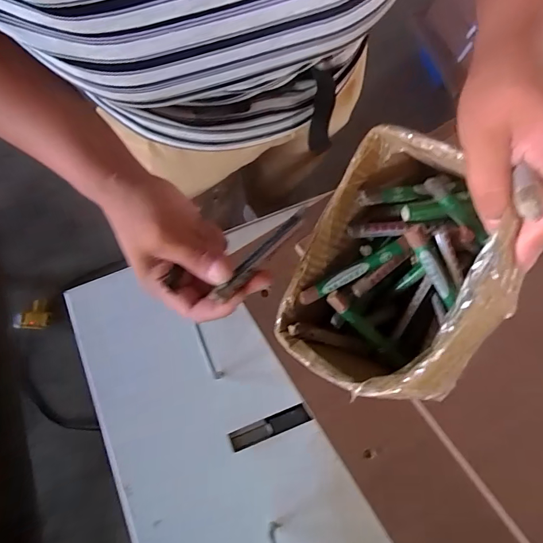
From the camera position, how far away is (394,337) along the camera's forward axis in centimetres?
36.7

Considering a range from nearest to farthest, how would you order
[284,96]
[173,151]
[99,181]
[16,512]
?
[99,181] < [284,96] < [173,151] < [16,512]

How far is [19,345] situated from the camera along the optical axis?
43.57 inches

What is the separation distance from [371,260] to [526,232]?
0.417 ft

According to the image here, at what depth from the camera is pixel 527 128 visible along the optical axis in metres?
0.217

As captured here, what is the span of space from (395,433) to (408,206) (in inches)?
11.29

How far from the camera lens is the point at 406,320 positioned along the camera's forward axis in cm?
36.7

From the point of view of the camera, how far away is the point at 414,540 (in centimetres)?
45.3

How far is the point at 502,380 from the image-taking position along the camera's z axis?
570 millimetres

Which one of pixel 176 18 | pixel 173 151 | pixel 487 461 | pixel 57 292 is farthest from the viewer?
pixel 57 292

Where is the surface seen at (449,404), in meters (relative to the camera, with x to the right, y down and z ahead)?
(0.241, 0.180, 0.563)

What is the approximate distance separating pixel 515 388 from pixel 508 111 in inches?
18.41

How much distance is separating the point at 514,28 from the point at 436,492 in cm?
45.2

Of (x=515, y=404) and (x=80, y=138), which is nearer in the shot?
(x=80, y=138)

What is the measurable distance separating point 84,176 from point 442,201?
0.297 metres

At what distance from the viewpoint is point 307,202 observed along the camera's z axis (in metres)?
0.570

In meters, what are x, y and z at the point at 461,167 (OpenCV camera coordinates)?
(0.153, -0.085, 0.329)

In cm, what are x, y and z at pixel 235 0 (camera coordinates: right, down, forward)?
(-2.1, -15.0, 21.5)

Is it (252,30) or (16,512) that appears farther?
(16,512)

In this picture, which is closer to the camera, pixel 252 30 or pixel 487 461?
pixel 252 30

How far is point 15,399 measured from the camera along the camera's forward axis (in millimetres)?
1063

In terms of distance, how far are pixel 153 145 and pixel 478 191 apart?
34.2 cm

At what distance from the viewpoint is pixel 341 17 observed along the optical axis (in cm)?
23.7
